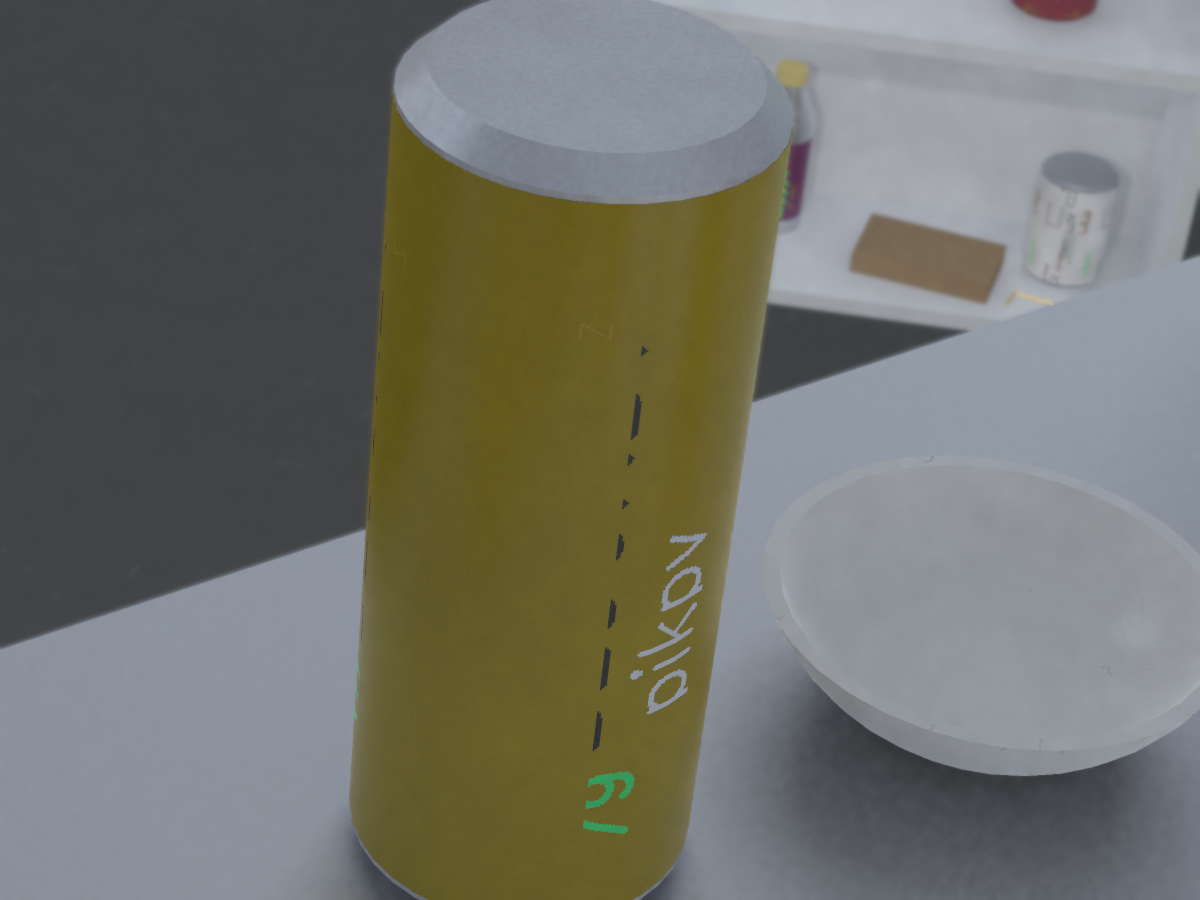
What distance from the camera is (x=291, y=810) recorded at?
465 millimetres

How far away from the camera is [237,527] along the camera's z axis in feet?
7.89

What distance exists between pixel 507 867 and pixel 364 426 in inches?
83.21

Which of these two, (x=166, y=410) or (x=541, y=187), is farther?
(x=166, y=410)

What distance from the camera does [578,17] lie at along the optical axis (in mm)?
401

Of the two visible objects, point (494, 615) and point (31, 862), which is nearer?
point (494, 615)

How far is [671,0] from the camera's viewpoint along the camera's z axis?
8.571 feet

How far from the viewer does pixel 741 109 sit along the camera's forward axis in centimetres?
38.4

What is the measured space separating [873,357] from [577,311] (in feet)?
7.68

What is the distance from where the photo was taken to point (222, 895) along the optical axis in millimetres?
448

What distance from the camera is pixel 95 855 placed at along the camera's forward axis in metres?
0.45

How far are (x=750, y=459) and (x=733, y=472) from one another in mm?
141

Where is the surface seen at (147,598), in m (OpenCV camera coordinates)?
(-0.353, 0.116, 2.319)

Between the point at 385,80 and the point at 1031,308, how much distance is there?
726 mm

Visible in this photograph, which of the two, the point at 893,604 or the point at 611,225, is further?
the point at 893,604

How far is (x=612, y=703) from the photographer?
0.42m

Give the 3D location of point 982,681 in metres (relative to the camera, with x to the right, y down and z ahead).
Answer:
(0.065, 0.039, 0.501)
